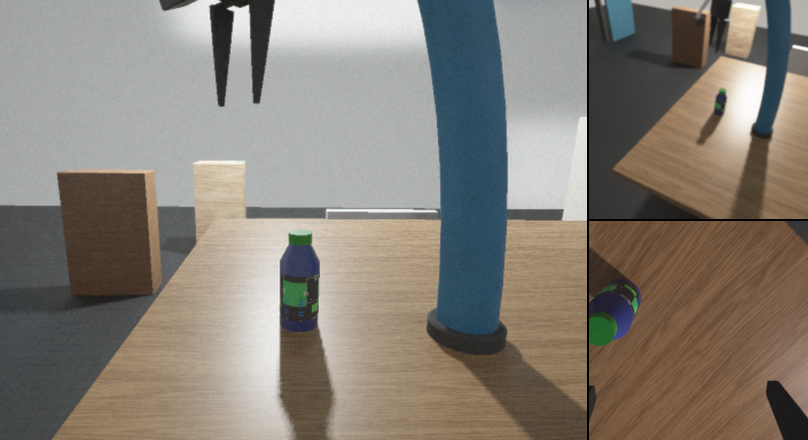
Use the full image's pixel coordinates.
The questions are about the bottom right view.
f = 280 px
Measured sideways from the fingers, the position of the bottle at 611,312 is 6.7 cm left.
The forward offset of the bottle at 611,312 from the gripper's fingertips along the gripper's axis is 16.9 cm.
